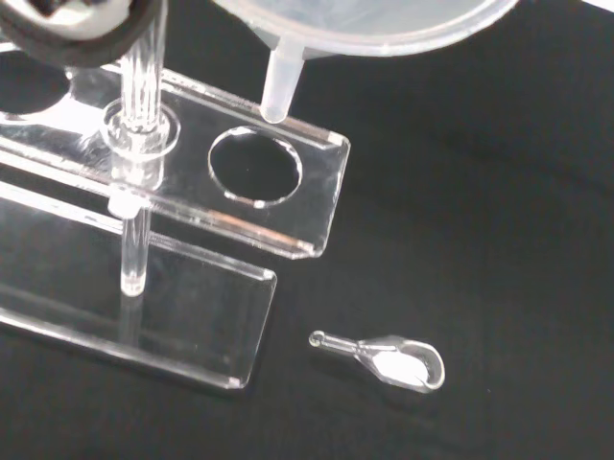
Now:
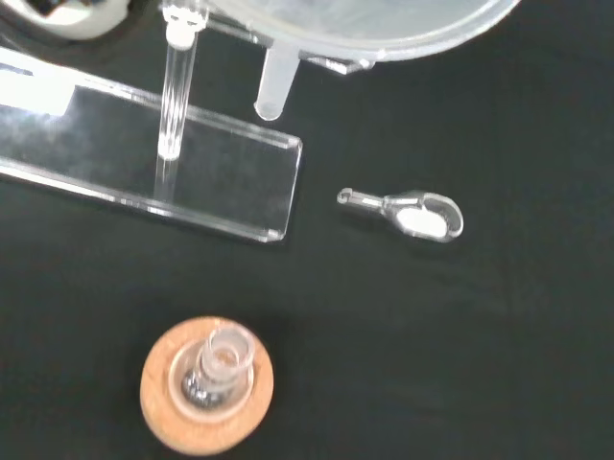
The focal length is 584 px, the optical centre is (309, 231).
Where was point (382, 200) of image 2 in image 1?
[356, 345]
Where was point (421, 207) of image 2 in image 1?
[399, 353]
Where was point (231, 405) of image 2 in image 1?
out of view
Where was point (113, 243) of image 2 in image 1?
[59, 391]
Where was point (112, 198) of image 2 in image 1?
[67, 338]
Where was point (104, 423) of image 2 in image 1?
out of view
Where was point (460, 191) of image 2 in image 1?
[444, 332]
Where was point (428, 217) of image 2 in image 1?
[408, 360]
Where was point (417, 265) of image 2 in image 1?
[391, 420]
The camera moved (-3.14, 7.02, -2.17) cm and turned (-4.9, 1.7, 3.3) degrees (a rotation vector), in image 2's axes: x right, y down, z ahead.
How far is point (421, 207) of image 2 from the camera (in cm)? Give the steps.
Same point in image 1: (399, 353)
Lens distortion: small
Corrected for the turn = (399, 353) rotated by (4.9, -1.7, -3.3) degrees = (386, 297)
Disparity in y = 297 - 207 = 90 px
Pixels from centre = 297 - 231 = 66 px
Depth = (focal length · move down - pixels from centre · move ahead) / disparity = (584 · 7.02 - 66 · (-2.17)) / 90 = (4099.68 - (-143.22)) / 90 = 4242.9 / 90 = 47.1 cm
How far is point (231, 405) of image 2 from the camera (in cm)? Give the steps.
Same point in image 1: out of view, so can't triangulate
Estimated depth ≈ 35.3 cm
